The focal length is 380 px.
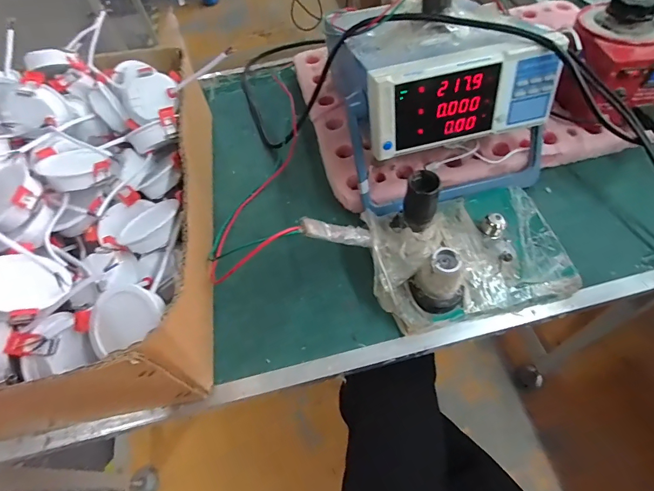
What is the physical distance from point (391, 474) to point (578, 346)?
1.00 metres

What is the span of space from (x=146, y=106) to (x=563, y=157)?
1.833ft

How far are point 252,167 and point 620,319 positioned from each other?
3.635 feet

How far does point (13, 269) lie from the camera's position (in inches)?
13.83

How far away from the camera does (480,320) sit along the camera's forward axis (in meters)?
0.42

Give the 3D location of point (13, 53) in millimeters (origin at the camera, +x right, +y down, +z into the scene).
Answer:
(-408, -250, 487)

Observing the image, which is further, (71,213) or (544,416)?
(544,416)

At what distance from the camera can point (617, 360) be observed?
1134 millimetres

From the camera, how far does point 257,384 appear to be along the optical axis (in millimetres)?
418

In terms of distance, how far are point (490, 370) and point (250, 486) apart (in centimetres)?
71.6

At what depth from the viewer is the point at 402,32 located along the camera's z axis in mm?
443

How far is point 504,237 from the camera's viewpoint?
461 mm

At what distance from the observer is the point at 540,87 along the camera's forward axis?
0.40m

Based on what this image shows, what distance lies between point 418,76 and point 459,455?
473 millimetres

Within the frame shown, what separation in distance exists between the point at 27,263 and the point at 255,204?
10.60 inches

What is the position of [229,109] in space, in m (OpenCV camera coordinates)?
(-0.175, -0.246, 0.672)

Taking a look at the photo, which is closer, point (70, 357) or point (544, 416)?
point (70, 357)

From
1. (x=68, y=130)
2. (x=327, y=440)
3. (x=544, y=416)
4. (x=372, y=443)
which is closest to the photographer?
(x=68, y=130)

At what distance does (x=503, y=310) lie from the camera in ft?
1.38

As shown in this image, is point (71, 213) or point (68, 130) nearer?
point (71, 213)

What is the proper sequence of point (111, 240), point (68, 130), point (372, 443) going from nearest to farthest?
point (111, 240) < point (68, 130) < point (372, 443)

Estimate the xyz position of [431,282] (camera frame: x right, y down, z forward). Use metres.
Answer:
(0.107, 0.037, 0.386)

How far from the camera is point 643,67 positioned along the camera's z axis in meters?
0.46
